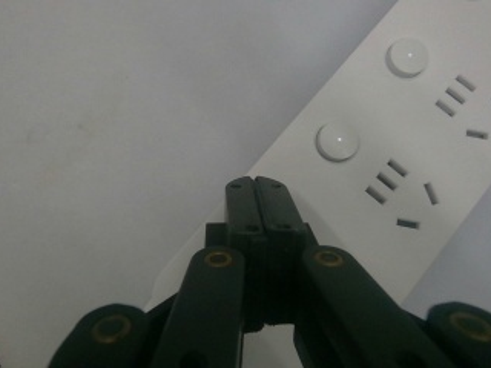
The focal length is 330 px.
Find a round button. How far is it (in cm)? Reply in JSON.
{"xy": [405, 57], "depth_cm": 12.1}
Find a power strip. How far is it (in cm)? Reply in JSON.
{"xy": [388, 157], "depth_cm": 11.6}
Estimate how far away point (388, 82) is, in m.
0.120
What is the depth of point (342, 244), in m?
0.111
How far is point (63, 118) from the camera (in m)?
0.151
